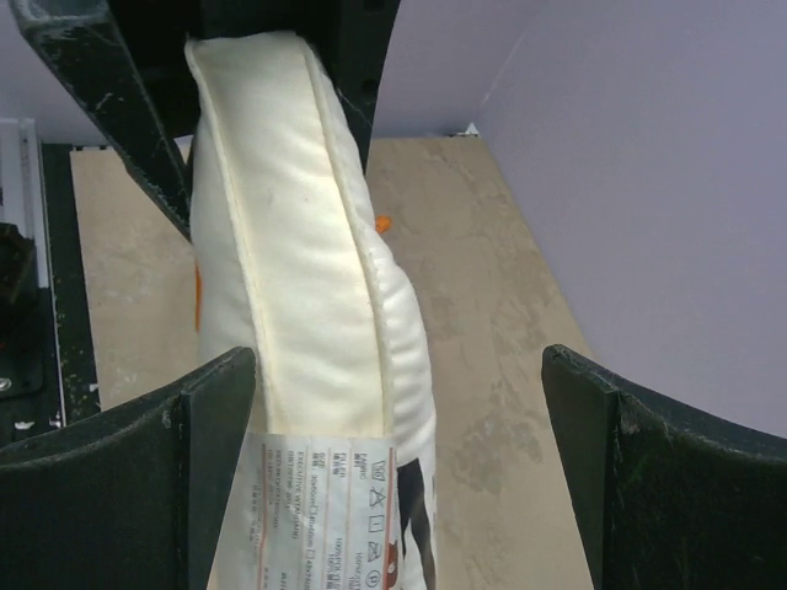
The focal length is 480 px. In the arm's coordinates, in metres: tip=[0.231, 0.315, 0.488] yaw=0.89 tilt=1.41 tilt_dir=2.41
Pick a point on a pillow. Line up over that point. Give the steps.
Pillow: pixel (304, 285)
Spot straight below the gripper: (388, 363)
Offset right in the image ≈ -0.030 m
Offset up in the image ≈ 0.021 m
Image right, in the arm's axes = (cos(yaw), sin(yaw)) = (cos(0.89), sin(0.89)) = (0.629, 0.777)
Image up, in the arm's axes = (-sin(yaw), cos(yaw)) = (-0.777, 0.629)
Move = offset right × image right + offset up × image up = -0.030 × (0.629, 0.777) + 0.021 × (-0.777, 0.629) = (-0.035, -0.010) m
New position = tip + move = (0.231, 0.315) + (-0.035, -0.010) = (0.196, 0.305) m
Length of the move = √((-0.035)² + (-0.010)²) = 0.036 m
Lined up before moving (within 0.02 m)? 0.036 ≥ 0.02, so no
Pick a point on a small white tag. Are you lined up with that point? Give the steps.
Small white tag: pixel (321, 498)
Spot straight below the gripper: (388, 363)
Offset right in the image ≈ -0.017 m
Offset up in the image ≈ -0.041 m
Image right, in the arm's axes = (cos(yaw), sin(yaw)) = (cos(0.89), sin(0.89)) = (0.629, 0.777)
Image up, in the arm's axes = (-sin(yaw), cos(yaw)) = (-0.777, 0.629)
Move = offset right × image right + offset up × image up = -0.017 × (0.629, 0.777) + (-0.041) × (-0.777, 0.629) = (0.021, -0.039) m
New position = tip + move = (0.231, 0.315) + (0.021, -0.039) = (0.252, 0.276) m
Length of the move = √(0.021² + (-0.039)²) = 0.044 m
Lined up (within 0.02 m)? 0.044 ≥ 0.02, so no
